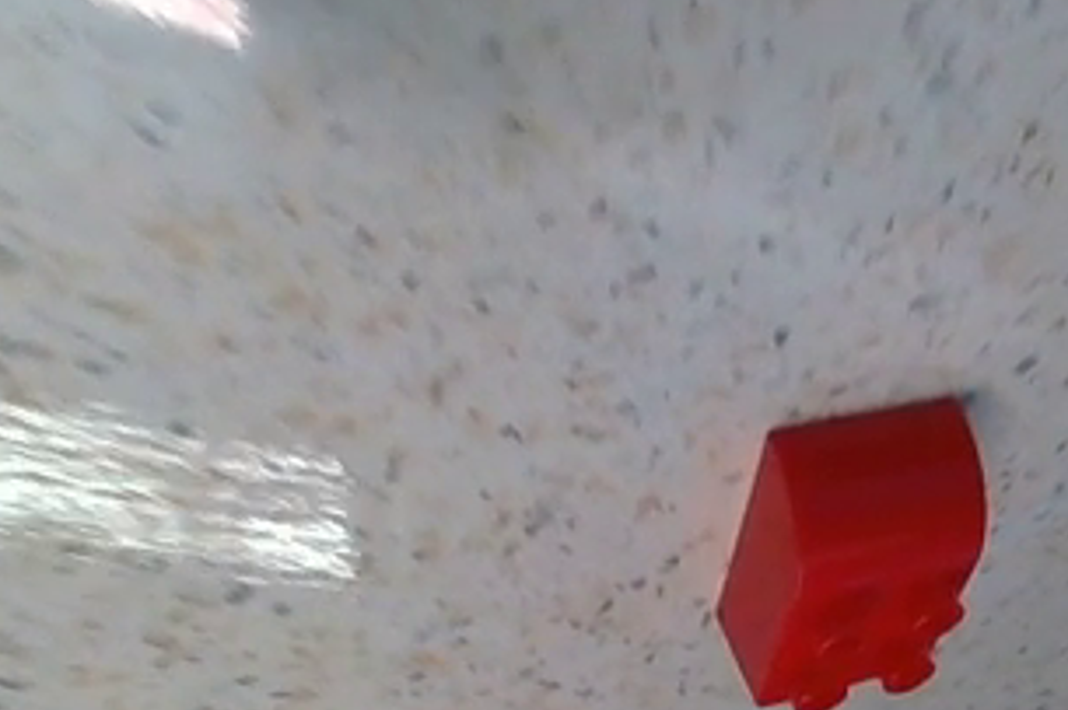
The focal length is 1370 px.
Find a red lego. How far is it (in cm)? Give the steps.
Pixel: (863, 515)
Edges: (727, 584), (982, 538)
Size in pixels = sqrt((982 - 727)^2 + (584 - 538)^2) = 259 px
True size ≈ 4.0 cm
Depth = focal length * true size / size in pixels = 1370 * 4.0 / 259 = 21.2 cm
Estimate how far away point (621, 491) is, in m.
0.195
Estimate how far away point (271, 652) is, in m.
0.195
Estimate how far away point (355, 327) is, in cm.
15.3
